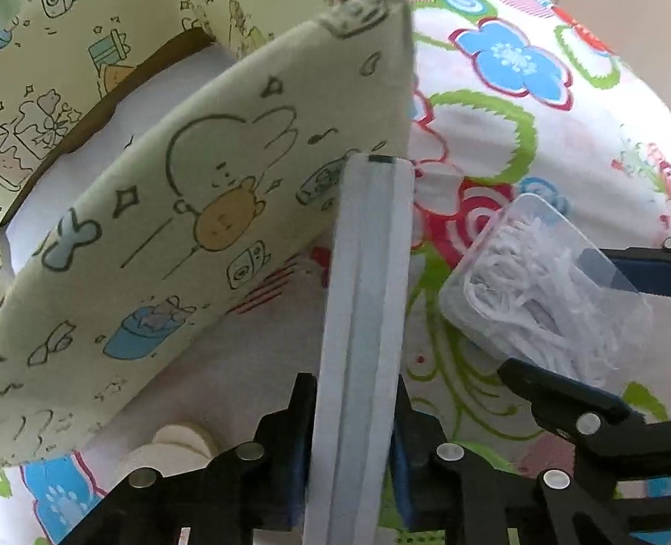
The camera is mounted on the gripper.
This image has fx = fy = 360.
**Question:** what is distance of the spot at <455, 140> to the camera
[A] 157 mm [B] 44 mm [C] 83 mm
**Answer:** A

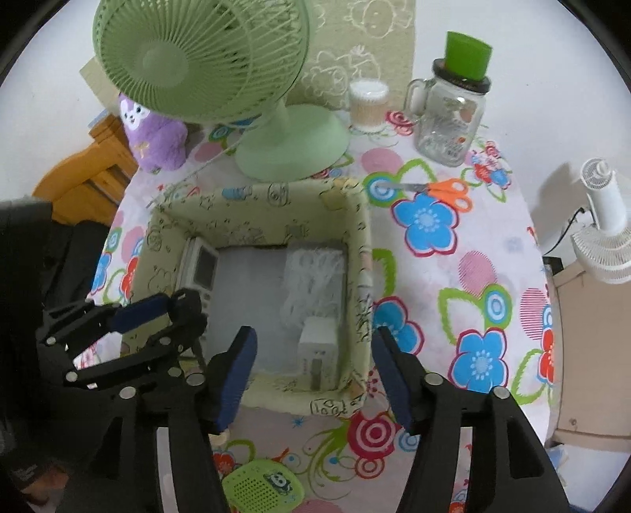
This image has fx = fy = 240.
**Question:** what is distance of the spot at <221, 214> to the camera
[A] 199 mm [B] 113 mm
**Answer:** A

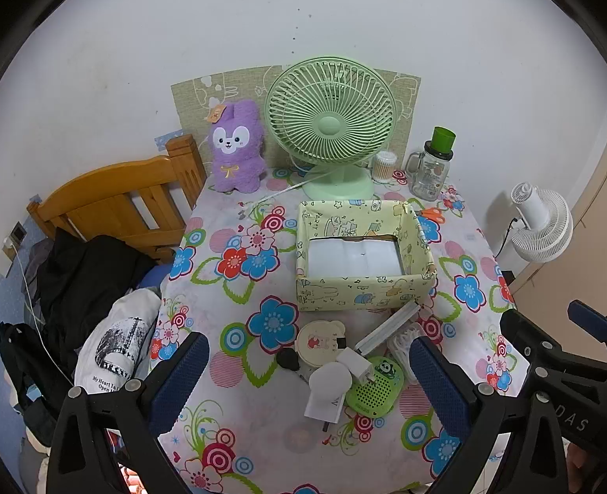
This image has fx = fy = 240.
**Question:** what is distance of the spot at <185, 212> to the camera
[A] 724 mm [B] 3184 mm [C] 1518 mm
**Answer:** A

